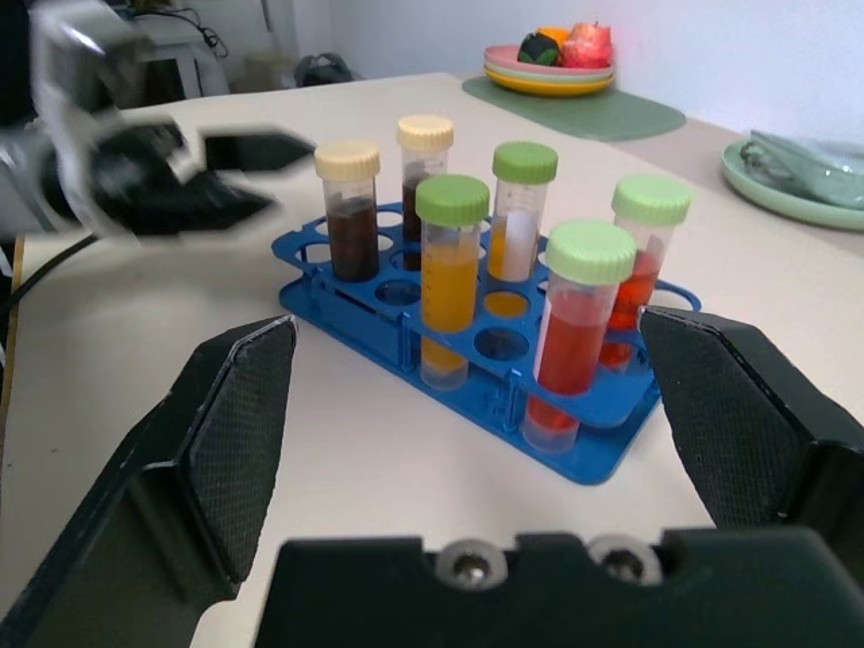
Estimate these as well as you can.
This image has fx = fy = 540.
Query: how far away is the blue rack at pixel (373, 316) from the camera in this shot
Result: Estimated at 12.3 inches.
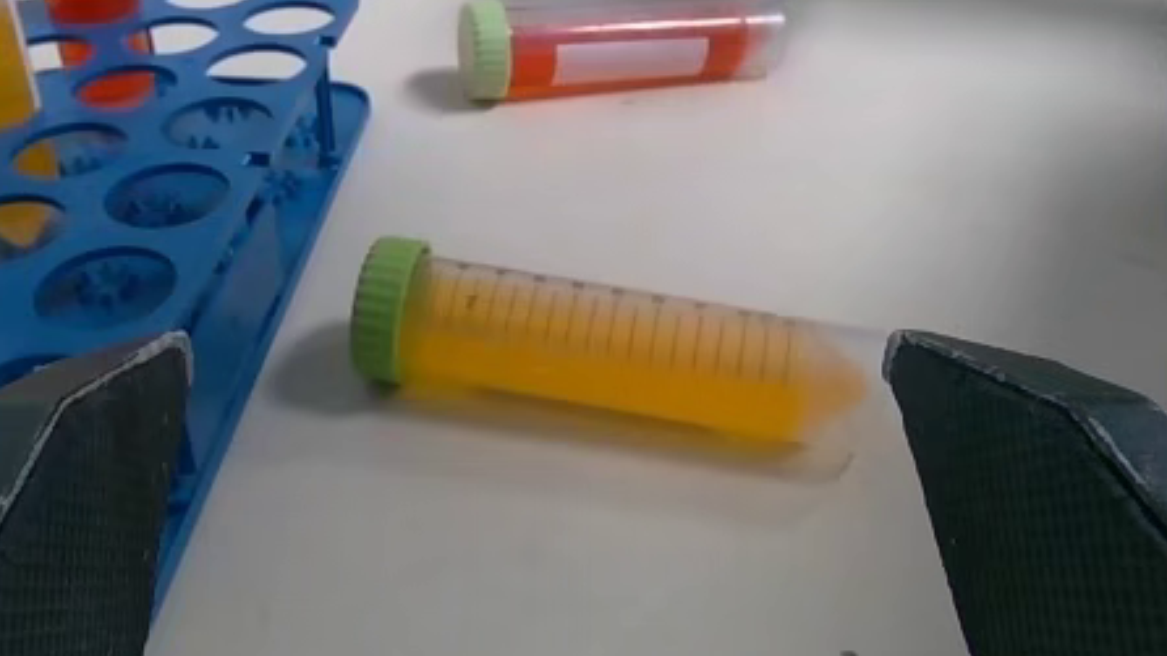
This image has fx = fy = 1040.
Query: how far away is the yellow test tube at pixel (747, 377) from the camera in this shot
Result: Estimated at 8.4 inches.
